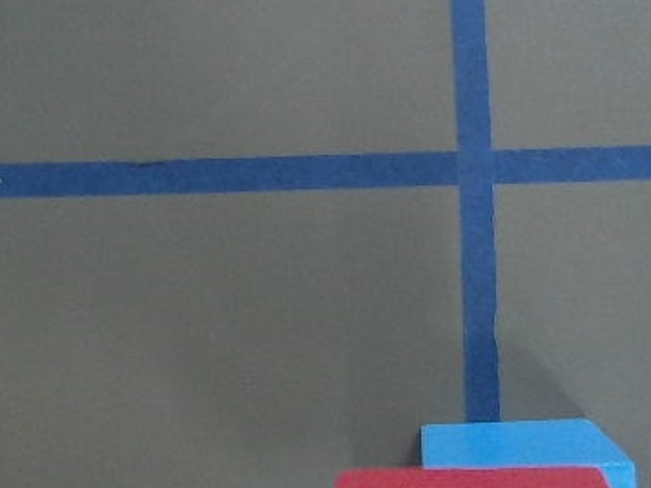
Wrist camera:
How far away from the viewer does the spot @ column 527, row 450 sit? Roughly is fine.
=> That's 21 cm.
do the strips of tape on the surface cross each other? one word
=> Yes
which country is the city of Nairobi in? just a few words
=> Kenya, in East Africa
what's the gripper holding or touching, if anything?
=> nothing clearly visible
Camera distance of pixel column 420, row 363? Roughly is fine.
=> It's about 24 cm away.
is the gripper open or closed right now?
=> I can't tell for sure, since only part of what may be the gripper shows at the bottom edge.
